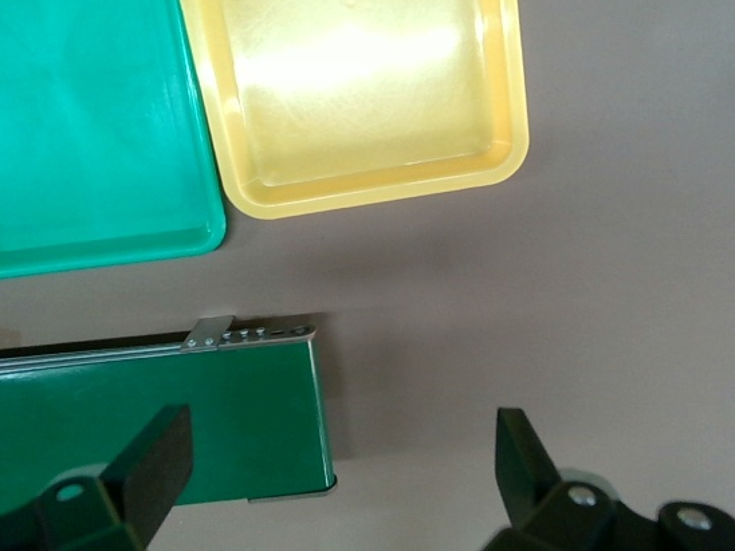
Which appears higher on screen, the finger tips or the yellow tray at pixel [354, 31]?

the yellow tray at pixel [354, 31]

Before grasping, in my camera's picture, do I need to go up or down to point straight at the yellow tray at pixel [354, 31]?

up

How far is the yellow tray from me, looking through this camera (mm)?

443

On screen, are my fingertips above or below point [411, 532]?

above

